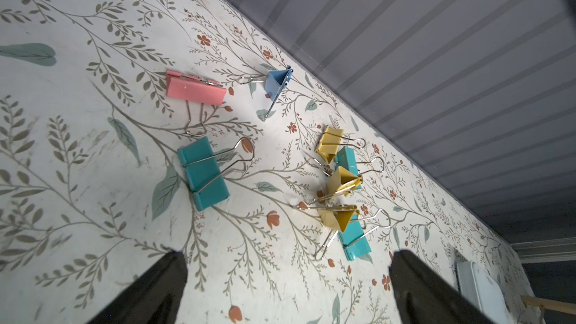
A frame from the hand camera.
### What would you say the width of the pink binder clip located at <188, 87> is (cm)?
2.2 centimetres.

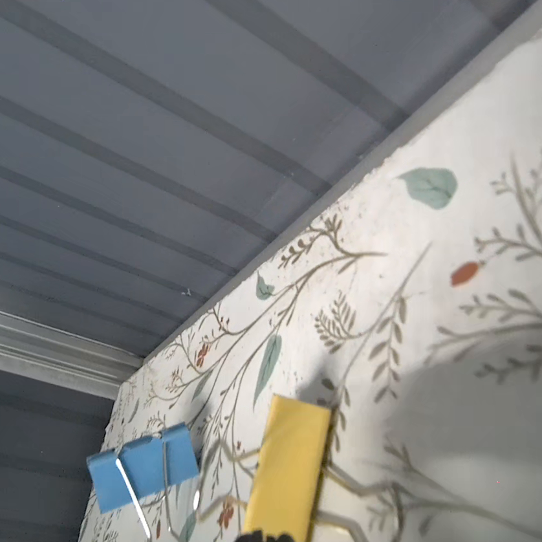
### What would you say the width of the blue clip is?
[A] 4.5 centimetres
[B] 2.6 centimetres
B

